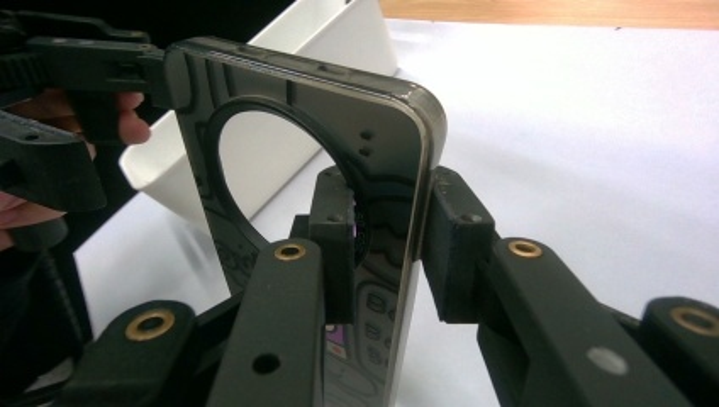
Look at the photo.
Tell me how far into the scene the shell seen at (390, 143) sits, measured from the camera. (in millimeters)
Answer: Roughly 83 millimeters.
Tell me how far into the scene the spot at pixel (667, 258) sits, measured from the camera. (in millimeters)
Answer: Roughly 184 millimeters.
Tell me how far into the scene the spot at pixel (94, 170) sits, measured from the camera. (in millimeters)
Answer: Roughly 103 millimeters.
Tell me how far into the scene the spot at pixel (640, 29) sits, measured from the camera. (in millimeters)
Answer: Roughly 284 millimeters.
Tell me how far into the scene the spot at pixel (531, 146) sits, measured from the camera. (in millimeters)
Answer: Roughly 264 millimeters.
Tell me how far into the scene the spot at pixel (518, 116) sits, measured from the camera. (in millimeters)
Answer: Roughly 286 millimeters.
